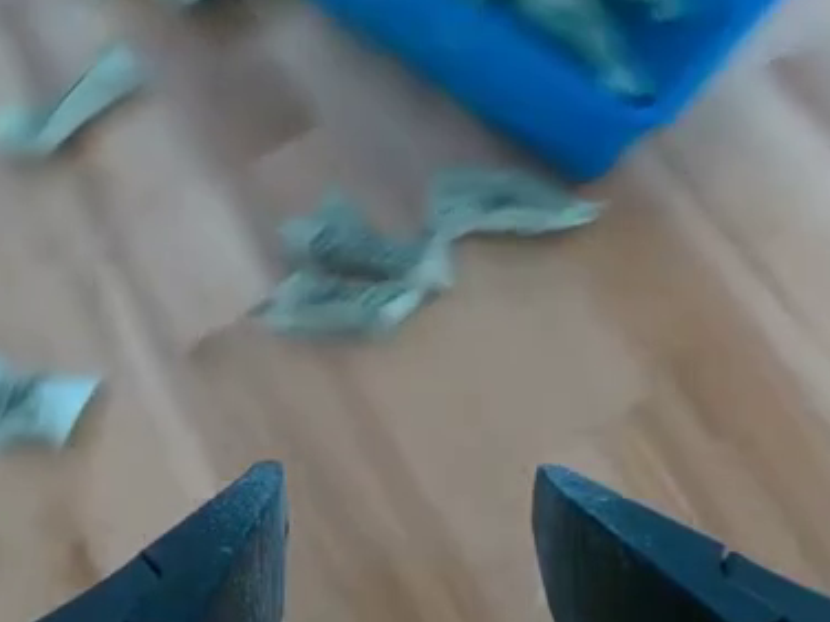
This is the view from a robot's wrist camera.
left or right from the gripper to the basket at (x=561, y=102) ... right
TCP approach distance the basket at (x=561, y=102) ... 13 cm
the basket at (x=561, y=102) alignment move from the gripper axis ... right by 5 cm; up by 6 cm
